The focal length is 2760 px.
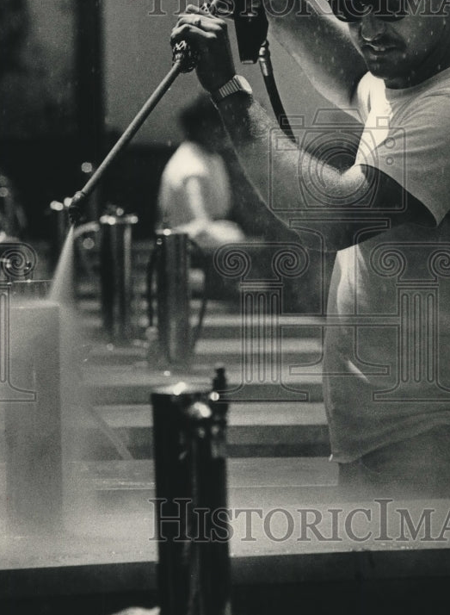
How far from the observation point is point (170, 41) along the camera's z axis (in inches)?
208

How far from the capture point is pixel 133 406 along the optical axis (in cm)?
565

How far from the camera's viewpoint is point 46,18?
554cm

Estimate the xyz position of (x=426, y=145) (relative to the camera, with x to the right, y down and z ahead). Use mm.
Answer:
(378, -303, 5176)

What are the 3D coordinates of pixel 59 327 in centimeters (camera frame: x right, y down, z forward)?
(-34, 4, 561)

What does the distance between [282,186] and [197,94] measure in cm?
27

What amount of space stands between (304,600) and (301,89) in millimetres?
1006

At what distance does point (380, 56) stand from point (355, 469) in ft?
2.74

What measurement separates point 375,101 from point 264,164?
0.27 metres

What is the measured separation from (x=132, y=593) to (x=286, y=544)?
1.07ft

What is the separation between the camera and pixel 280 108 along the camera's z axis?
538 cm

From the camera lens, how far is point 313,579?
214 inches

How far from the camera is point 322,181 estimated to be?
206 inches

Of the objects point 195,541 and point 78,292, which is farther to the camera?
point 78,292

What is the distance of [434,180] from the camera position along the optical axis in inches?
204

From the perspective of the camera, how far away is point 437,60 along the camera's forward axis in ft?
17.3

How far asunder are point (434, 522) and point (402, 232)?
62cm

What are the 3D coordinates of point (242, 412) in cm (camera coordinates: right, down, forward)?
(3, 21, 555)

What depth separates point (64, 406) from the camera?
5609 mm
